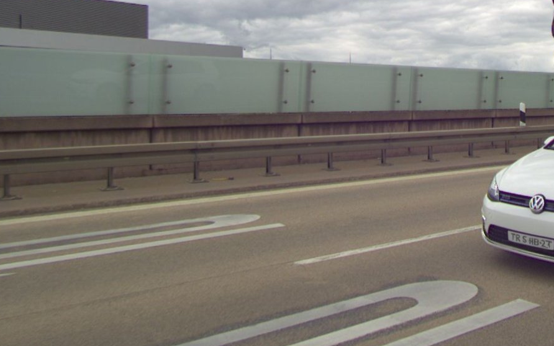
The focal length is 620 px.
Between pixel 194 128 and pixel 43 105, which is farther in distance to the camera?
pixel 194 128

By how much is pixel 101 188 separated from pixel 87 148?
2.30 feet

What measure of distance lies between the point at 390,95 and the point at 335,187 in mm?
4569

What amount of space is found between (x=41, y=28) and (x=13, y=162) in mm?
66464

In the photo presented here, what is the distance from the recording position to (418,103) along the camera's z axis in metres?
14.1

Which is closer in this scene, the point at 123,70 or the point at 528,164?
the point at 528,164

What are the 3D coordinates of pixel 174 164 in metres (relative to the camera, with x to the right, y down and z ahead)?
(-1.71, -0.17, 11.20)

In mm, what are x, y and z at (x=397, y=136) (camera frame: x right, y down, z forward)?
(2383, -680, 12079)

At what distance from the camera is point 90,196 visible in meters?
8.94

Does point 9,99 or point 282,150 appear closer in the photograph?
point 9,99

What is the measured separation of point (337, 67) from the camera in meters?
12.7

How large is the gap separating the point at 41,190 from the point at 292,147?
3847mm

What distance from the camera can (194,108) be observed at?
37.0 feet

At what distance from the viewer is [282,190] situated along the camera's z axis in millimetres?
9666

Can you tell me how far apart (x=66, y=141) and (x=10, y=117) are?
2.85ft

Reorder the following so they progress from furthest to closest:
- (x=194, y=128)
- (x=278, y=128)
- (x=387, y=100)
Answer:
1. (x=387, y=100)
2. (x=278, y=128)
3. (x=194, y=128)

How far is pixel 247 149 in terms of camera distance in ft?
34.1

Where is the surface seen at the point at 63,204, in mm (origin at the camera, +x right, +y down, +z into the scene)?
(-2659, 347, 8527)

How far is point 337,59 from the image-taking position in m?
12.7

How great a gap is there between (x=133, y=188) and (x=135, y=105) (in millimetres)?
1756

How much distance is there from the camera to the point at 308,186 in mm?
10002

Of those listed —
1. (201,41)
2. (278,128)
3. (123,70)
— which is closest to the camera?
(123,70)

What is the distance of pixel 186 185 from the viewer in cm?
976
